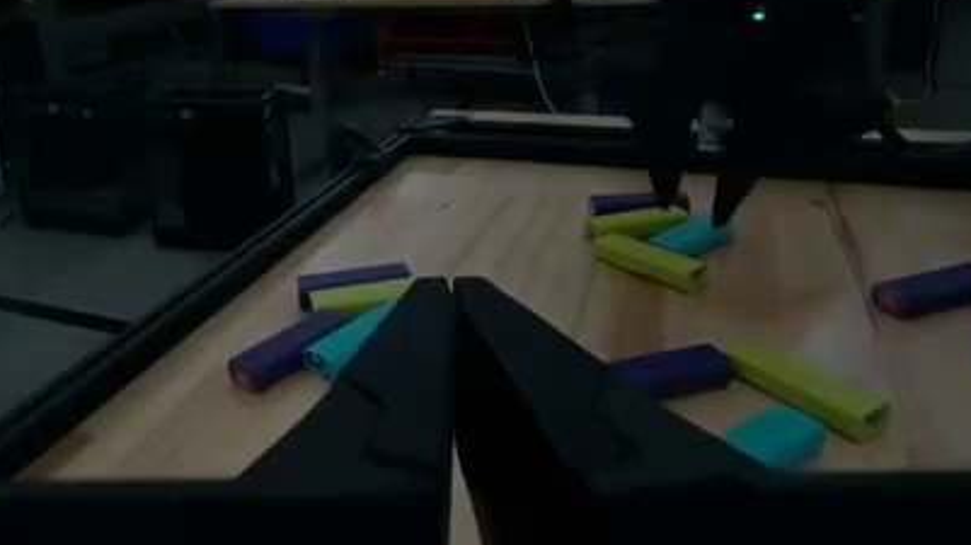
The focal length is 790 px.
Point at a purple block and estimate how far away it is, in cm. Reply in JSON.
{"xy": [267, 362], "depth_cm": 43.3}
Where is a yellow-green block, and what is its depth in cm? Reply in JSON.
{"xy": [853, 410], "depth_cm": 36.0}
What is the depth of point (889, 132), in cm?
70.1
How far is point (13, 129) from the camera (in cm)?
301.8
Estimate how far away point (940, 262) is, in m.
0.523
